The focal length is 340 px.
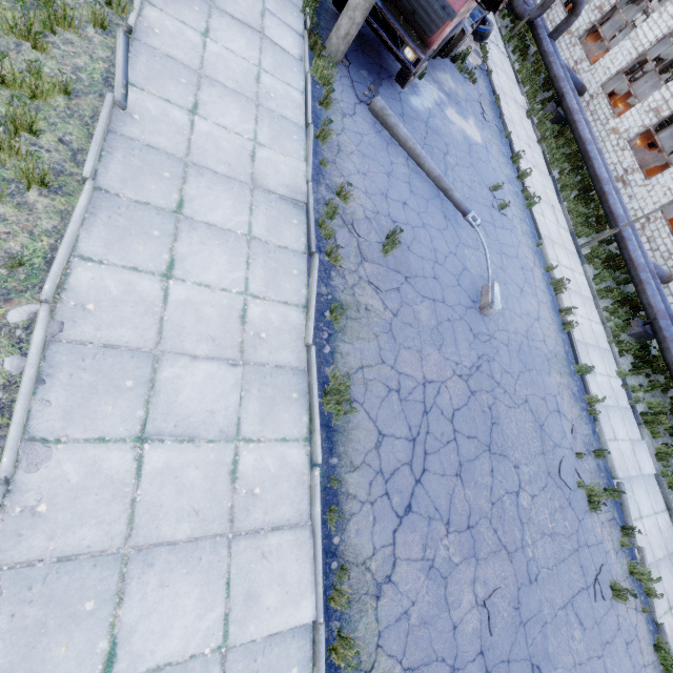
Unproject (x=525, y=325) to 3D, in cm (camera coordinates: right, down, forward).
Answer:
(506, -30, 902)

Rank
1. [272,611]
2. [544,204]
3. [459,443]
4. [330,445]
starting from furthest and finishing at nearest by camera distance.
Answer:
[544,204] > [459,443] > [330,445] > [272,611]

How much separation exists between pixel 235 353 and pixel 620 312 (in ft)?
50.2

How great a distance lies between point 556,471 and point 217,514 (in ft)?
24.4

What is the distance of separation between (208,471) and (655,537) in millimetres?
12011

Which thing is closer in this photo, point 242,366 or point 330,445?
point 242,366

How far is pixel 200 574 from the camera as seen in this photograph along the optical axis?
348 centimetres

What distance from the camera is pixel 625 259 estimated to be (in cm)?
1373

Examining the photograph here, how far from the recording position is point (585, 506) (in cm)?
774

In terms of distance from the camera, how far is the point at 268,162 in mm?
5867

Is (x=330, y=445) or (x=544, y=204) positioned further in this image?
(x=544, y=204)

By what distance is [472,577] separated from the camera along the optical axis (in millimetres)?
5348

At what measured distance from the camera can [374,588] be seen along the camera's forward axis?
4430mm

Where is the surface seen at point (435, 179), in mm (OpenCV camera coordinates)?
(2540, -4019, 8602)

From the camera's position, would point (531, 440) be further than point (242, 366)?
Yes

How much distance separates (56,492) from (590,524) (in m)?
9.89

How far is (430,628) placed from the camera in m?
4.68

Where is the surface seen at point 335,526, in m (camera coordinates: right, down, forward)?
(-0.01, 2.49, 4.42)

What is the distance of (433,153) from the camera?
9.42 meters

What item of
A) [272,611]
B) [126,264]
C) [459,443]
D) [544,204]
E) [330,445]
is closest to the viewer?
[272,611]

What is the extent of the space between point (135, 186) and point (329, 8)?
8.39 meters

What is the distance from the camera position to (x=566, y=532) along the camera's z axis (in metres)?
7.04

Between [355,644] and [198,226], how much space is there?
18.9 ft
